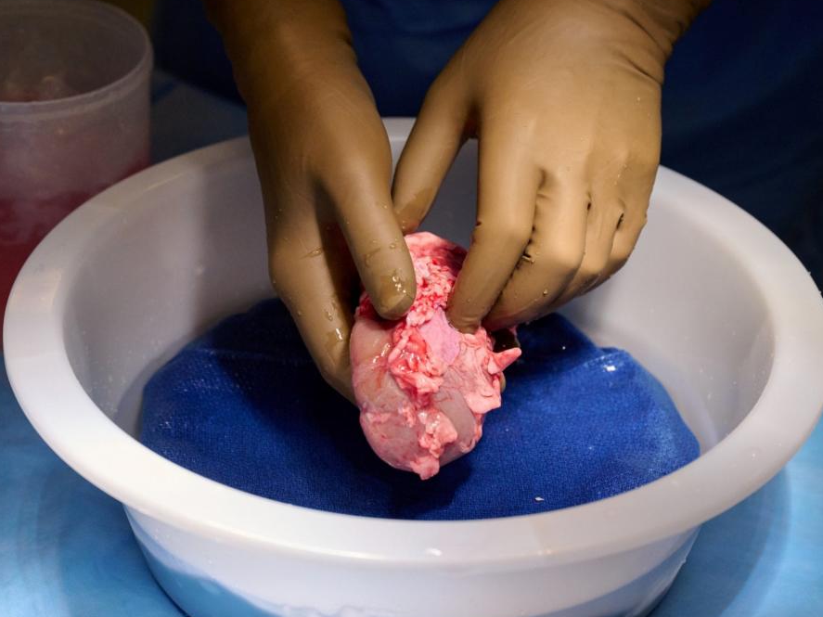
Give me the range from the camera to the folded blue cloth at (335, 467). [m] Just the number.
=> 0.844
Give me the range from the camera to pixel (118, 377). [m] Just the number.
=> 0.880
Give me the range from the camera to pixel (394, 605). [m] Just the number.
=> 0.719
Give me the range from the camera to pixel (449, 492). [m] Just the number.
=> 0.830
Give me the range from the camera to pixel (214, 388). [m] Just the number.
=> 0.886
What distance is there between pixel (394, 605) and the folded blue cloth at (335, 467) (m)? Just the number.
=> 0.137
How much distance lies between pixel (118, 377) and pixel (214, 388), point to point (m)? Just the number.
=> 0.047
